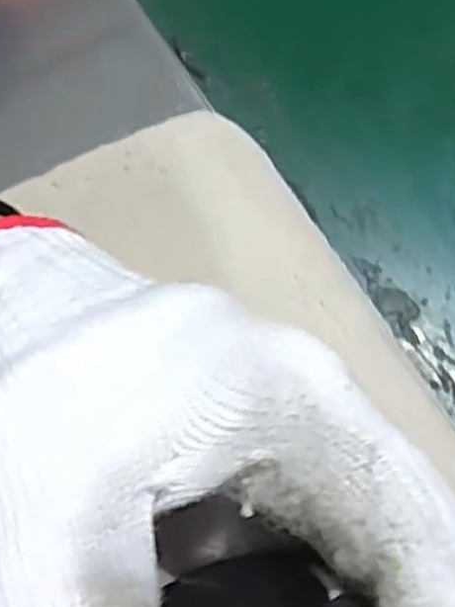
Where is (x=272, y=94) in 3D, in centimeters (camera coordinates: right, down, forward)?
(2.2, -10.5, 36.6)

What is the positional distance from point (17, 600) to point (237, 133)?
229mm

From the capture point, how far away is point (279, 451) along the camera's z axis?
13.0cm

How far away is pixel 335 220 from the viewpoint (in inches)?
13.25

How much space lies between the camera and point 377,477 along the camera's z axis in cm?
12.3

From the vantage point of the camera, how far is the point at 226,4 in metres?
0.389

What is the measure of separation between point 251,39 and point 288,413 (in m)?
0.299

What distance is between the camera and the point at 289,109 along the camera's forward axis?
0.363 meters

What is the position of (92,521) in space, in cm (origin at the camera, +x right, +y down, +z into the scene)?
(-2.1, 3.3, 12.6)

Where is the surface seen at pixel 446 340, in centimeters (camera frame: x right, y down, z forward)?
(9.2, 1.5, 31.4)

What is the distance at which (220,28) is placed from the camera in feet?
1.264

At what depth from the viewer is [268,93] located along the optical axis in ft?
1.201

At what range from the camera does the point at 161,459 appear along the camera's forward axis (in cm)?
13.6

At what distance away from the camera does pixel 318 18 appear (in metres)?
0.395
